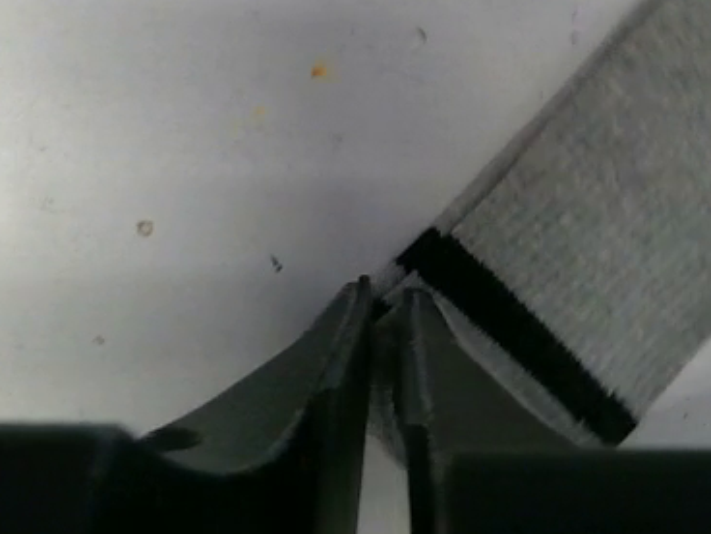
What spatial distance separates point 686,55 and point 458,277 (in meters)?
0.075

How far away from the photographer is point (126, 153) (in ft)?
0.448

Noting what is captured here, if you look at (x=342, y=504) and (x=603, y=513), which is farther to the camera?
(x=342, y=504)

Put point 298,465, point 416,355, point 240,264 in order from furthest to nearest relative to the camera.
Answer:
point 240,264 → point 416,355 → point 298,465

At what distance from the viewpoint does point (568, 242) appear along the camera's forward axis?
0.172m

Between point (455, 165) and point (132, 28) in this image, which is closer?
point (132, 28)

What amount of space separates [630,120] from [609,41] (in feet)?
0.064

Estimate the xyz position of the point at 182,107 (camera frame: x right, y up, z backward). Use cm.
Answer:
(-3.1, 2.9, -13.7)

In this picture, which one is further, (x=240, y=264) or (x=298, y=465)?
(x=240, y=264)

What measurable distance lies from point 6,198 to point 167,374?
44mm

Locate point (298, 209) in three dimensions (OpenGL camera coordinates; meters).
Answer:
(-0.011, 0.011, -0.151)

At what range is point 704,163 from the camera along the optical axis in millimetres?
178

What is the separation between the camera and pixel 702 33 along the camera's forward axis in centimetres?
16.8

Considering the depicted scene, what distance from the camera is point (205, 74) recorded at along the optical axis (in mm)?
136

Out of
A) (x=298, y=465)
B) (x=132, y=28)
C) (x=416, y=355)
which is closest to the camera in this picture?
(x=298, y=465)

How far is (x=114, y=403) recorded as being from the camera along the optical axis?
0.151 metres

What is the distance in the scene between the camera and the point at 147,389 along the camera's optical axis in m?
0.152

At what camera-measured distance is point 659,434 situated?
20.6 centimetres

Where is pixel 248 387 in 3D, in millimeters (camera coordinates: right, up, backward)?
(-13, -15, -95)

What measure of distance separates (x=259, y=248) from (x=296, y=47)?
0.039 meters

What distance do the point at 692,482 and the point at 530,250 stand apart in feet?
0.459

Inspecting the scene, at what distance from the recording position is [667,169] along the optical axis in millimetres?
175
